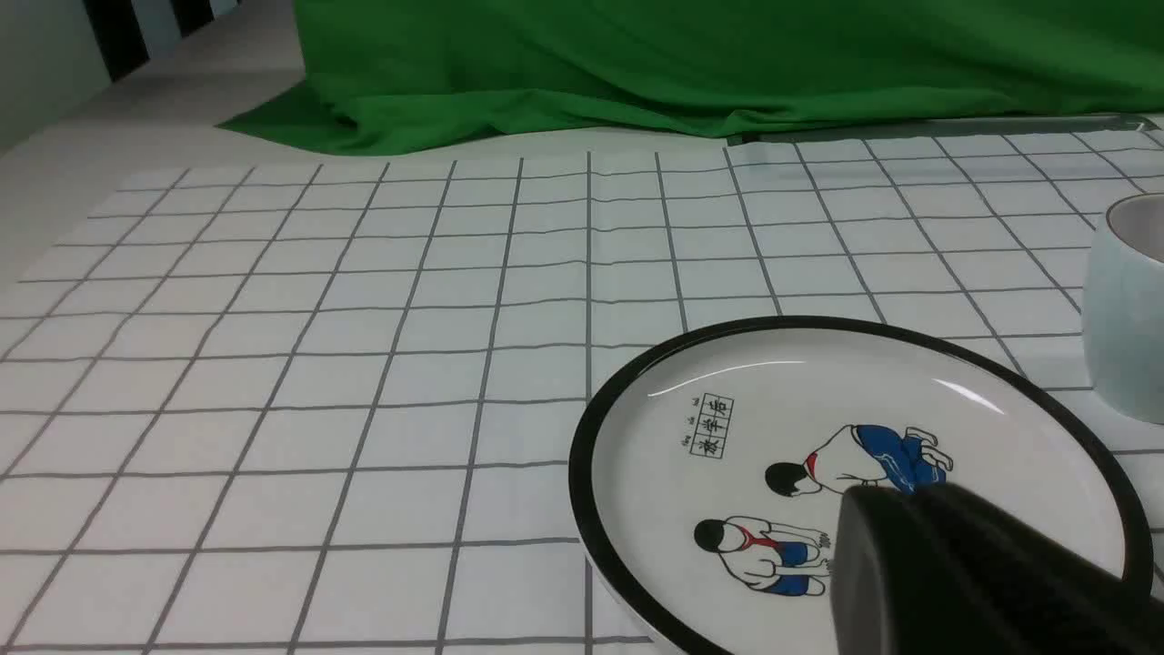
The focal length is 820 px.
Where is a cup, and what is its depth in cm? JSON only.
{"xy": [1128, 308], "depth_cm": 31.1}
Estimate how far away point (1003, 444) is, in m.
0.31
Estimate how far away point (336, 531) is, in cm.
30.5
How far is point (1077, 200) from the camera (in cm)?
49.6
